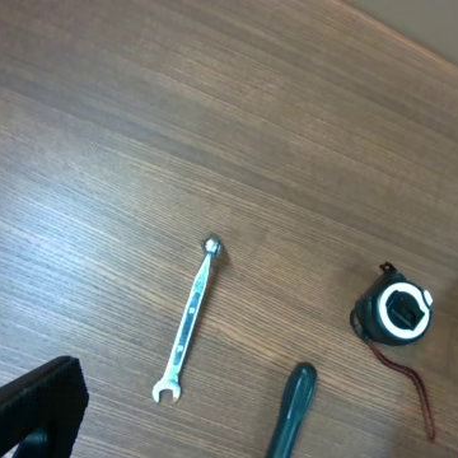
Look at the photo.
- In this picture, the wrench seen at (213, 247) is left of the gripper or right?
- left
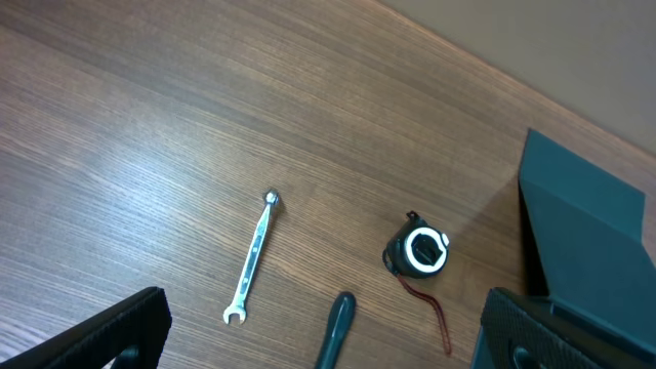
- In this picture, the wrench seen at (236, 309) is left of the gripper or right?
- left
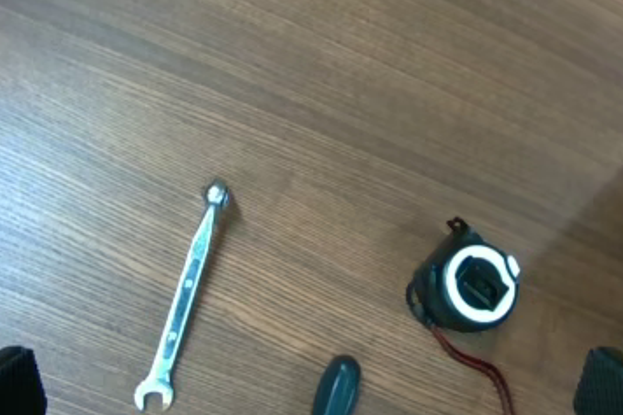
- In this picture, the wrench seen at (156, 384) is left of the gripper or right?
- left
